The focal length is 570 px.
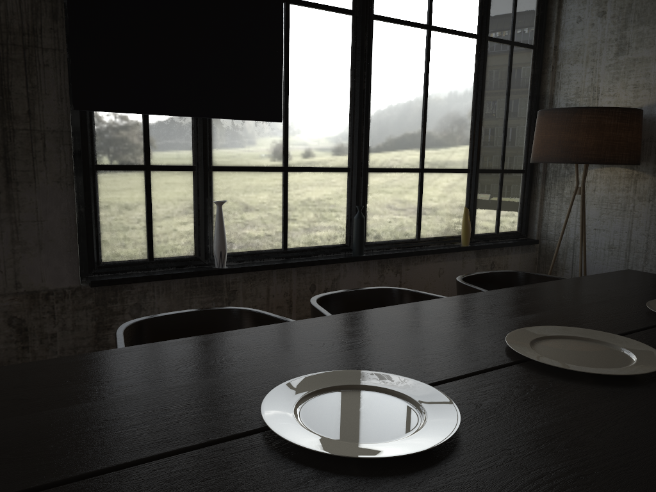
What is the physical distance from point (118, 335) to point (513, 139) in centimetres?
384

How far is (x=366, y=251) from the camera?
13.6 feet

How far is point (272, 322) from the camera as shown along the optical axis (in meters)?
2.50

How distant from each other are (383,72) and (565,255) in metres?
2.28

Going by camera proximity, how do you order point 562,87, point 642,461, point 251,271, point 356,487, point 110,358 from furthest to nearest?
point 562,87 → point 251,271 → point 110,358 → point 642,461 → point 356,487

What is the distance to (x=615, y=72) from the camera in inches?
174

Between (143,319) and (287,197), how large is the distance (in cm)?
161

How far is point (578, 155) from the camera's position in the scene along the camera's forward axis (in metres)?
3.93

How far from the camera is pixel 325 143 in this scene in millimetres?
3852

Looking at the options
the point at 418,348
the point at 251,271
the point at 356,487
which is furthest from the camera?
the point at 251,271

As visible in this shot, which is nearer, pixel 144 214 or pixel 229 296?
pixel 144 214

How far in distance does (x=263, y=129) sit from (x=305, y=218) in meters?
0.66

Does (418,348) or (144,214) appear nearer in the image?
(418,348)

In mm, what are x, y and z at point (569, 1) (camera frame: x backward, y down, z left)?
(-4682, -2166, -1994)

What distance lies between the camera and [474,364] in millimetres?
1924

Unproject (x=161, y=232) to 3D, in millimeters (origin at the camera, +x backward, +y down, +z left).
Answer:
(-3348, -189, 980)

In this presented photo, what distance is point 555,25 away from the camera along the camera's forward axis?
477cm

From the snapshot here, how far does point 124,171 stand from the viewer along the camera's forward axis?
318cm

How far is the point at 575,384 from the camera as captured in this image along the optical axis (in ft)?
5.81

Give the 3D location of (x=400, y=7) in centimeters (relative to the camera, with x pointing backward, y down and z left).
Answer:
(-400, -181, -51)

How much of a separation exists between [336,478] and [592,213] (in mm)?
4159

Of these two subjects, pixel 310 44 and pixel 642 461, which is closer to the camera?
pixel 642 461

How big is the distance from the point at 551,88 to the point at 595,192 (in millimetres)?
985
